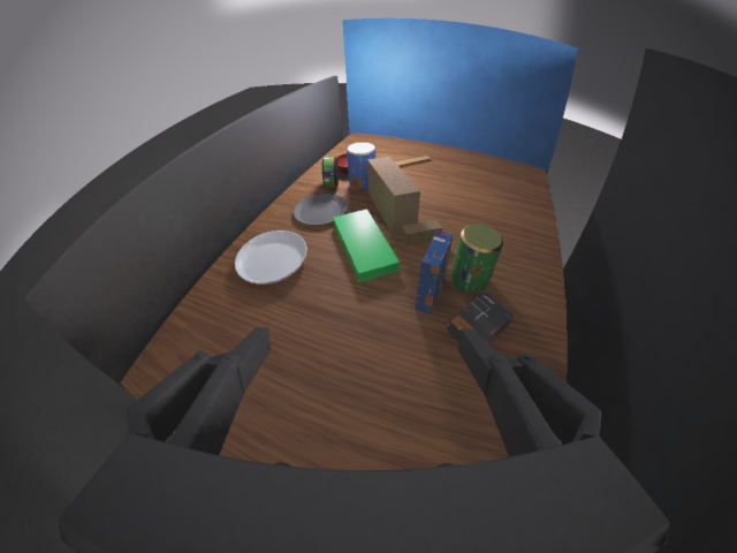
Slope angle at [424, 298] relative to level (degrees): 90°
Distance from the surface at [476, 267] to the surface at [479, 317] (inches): 3 inches
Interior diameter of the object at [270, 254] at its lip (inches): 6 inches
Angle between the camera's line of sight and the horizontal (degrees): 48°
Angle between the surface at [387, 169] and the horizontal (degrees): 0°
